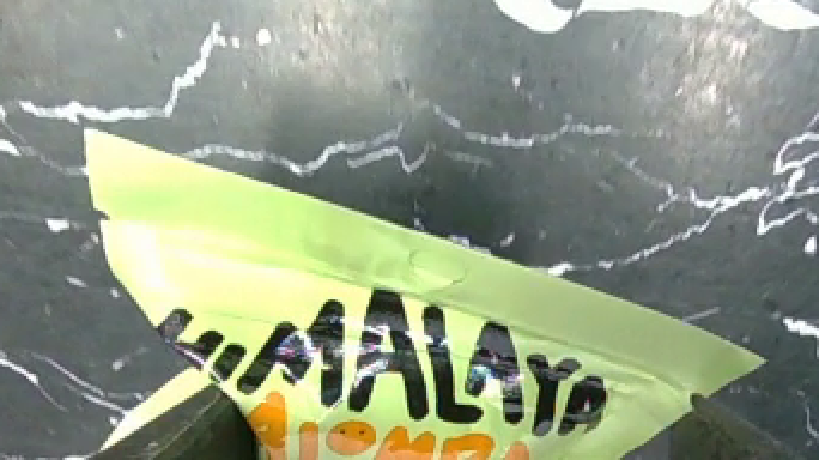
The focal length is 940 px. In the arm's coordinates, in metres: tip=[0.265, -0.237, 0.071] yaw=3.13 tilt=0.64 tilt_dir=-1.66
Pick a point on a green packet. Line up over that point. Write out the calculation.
Green packet: at (434, 394)
Going straight down, the gripper lands at: (461, 413)
Gap right in the image ≈ -0.004 m
Gap up in the image ≈ 0.007 m
Image right, in the arm's axes = (cos(yaw), sin(yaw)) = (cos(3.13), sin(3.13)) = (-1.000, 0.012)
Image up, in the arm's axes = (-sin(yaw), cos(yaw)) = (-0.012, -1.000)
Move = gap right × image right + gap up × image up = -0.004 × (-1.000, 0.012) + 0.007 × (-0.012, -1.000) = (0.004, -0.007) m
Target = tip + move = (0.265, -0.237) + (0.004, -0.007) = (0.269, -0.244) m
Distance to move = √(0.004² + (-0.007)²) = 0.008 m
Lined up before the move (within 0.02 m)? 0.008 < 0.02, so yes
